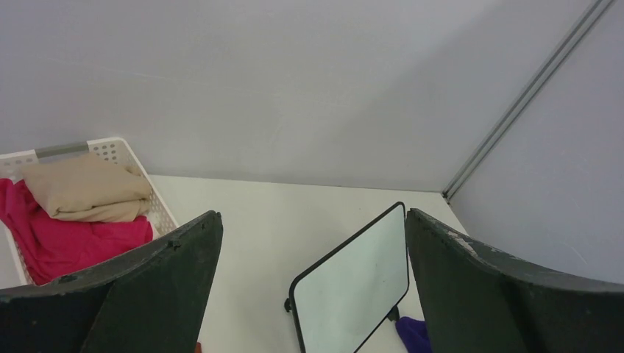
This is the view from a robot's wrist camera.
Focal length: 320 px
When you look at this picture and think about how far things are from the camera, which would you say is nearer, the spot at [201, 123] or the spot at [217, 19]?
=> The spot at [217, 19]
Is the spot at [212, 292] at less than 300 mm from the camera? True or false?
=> False
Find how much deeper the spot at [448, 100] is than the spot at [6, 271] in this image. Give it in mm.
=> 309 mm
